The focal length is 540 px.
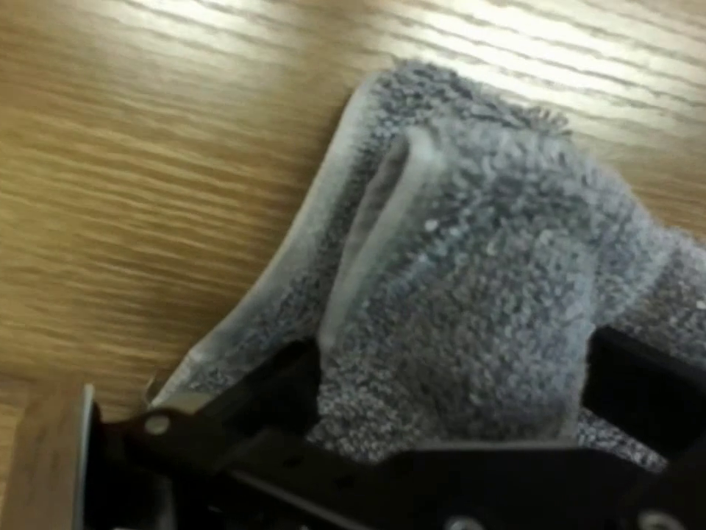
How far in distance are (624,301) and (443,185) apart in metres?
0.064

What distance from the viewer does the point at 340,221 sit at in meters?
0.138

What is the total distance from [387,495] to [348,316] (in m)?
0.067

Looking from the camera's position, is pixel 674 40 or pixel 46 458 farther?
pixel 674 40

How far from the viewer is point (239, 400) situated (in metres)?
0.110

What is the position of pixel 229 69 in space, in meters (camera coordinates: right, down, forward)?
(-0.031, -0.049, 0.136)

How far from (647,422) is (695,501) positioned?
0.058 meters

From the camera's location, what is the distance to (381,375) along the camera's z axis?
147 millimetres

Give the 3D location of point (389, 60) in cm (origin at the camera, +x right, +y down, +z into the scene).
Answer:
(0.9, -5.3, 14.0)

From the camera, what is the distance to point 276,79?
0.451 feet

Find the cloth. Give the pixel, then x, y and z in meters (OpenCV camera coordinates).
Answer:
(475, 221), at (0.030, -0.011, 0.132)

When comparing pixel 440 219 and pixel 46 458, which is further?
pixel 440 219

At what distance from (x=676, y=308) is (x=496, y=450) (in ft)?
0.293

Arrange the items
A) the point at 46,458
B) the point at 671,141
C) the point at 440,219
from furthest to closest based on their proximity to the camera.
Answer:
the point at 671,141 → the point at 440,219 → the point at 46,458

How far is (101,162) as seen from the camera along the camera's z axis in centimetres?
13.7

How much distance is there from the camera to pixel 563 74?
145mm

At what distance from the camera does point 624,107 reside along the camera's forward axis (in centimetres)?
14.8

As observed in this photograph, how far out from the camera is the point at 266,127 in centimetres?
13.9
